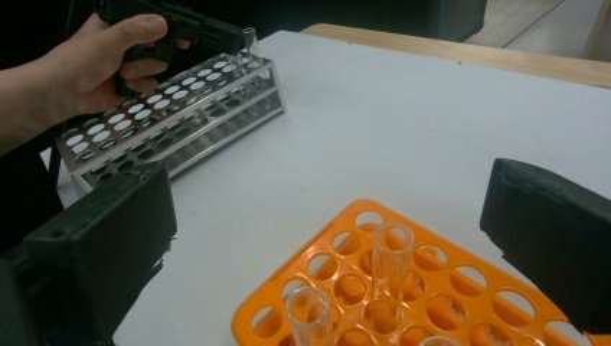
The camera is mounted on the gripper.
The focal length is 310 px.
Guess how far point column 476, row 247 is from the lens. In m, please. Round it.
around 0.23m
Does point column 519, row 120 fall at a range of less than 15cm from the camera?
nope
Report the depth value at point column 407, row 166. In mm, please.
around 305mm
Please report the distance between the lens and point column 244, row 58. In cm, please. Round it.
around 40cm
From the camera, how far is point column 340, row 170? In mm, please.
around 319mm
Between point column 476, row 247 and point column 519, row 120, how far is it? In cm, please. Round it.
around 17cm
